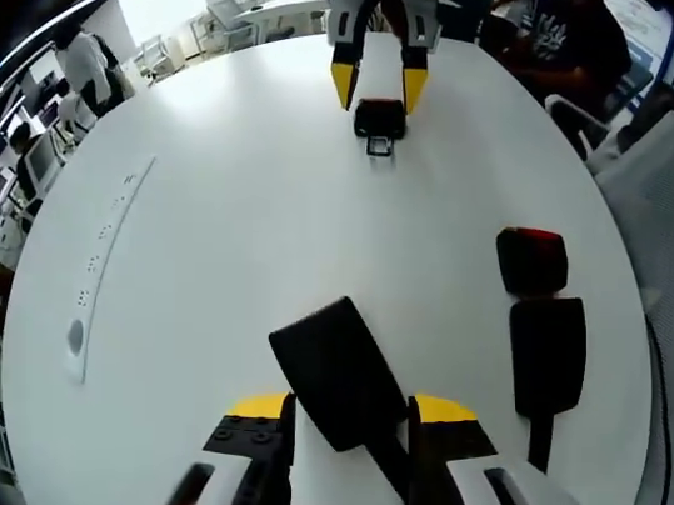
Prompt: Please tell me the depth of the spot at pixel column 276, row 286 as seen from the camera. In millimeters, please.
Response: 176 mm

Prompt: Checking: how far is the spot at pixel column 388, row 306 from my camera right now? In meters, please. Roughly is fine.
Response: 0.16 m

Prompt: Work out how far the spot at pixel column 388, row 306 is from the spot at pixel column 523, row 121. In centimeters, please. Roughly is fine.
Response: 31 cm

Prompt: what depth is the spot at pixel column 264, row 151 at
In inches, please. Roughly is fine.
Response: 10 in

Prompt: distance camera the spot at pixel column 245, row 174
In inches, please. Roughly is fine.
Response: 9 in

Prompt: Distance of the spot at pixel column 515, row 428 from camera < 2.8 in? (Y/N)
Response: N

